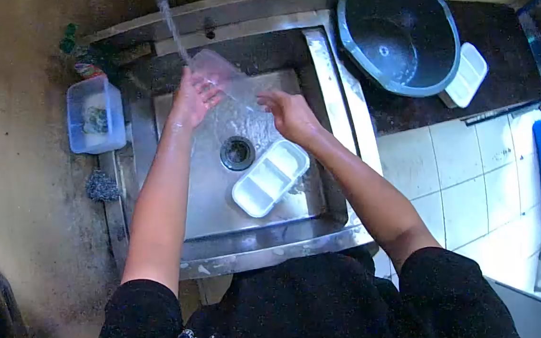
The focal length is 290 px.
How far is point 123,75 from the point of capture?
23.91 inches

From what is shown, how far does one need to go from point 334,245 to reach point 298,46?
0.538 meters

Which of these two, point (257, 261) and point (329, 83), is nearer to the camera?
point (257, 261)

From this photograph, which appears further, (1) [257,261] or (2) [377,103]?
(2) [377,103]

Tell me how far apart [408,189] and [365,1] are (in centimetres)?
104.7

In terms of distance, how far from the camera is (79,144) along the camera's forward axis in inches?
22.15

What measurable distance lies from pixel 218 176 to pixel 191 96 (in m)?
0.386

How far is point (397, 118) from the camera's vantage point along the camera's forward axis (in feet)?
2.646

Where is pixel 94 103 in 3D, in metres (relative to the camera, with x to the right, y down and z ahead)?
(-0.429, -0.157, 0.606)

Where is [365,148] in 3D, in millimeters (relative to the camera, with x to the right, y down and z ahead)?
(228, -45, 671)

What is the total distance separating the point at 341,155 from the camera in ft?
1.576

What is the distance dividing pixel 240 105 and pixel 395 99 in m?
0.475

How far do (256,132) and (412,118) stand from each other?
1.650 ft

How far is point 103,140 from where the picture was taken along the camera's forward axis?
0.603 metres

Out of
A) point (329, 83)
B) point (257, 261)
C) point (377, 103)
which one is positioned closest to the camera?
point (257, 261)

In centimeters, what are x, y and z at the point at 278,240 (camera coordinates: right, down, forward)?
(3.0, 23.0, 92.0)

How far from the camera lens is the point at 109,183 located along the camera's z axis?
605 millimetres

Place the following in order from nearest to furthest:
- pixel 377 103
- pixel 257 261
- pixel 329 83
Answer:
pixel 257 261
pixel 329 83
pixel 377 103

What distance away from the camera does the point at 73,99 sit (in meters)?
0.550

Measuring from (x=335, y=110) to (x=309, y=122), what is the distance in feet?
0.733

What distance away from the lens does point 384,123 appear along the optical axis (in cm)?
80.1

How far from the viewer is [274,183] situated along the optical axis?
0.867 meters
